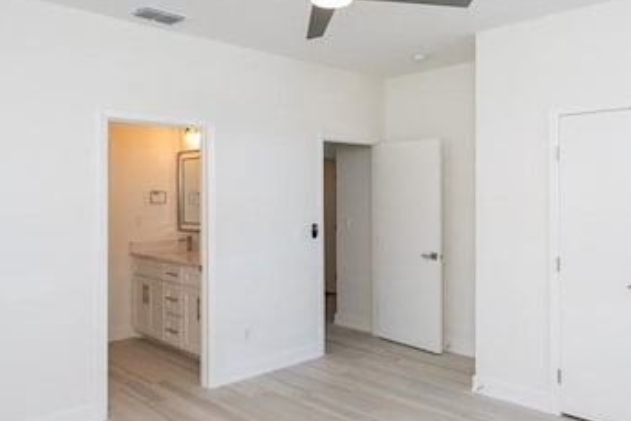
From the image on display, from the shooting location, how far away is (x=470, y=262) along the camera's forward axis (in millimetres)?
5053

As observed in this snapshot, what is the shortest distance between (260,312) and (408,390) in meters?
1.36

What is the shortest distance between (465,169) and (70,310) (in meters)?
3.47

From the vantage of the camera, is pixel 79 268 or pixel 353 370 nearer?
pixel 79 268

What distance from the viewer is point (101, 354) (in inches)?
145

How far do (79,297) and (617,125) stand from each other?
358cm

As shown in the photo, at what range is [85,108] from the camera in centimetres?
362

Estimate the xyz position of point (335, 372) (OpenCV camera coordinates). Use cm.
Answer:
(17, 136, 463)

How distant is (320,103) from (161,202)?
2.22 m

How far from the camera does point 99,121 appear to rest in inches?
145

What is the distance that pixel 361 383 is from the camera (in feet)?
14.3

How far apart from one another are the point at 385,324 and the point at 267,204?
188 cm

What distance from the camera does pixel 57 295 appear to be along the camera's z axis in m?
3.51

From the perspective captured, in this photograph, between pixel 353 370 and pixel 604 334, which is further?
pixel 353 370

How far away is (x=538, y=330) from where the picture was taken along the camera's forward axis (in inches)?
148

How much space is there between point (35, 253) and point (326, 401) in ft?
7.16

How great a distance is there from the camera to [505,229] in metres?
3.92

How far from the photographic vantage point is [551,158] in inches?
143

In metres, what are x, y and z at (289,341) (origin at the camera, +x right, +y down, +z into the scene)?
(-0.22, 1.15, 4.86)

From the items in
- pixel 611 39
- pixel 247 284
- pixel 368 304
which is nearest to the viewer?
pixel 611 39

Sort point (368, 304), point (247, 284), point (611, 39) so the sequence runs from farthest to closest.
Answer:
point (368, 304)
point (247, 284)
point (611, 39)

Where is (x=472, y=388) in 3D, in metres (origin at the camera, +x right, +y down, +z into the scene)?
(1.19, 1.34, 4.12)

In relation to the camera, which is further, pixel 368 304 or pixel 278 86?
pixel 368 304
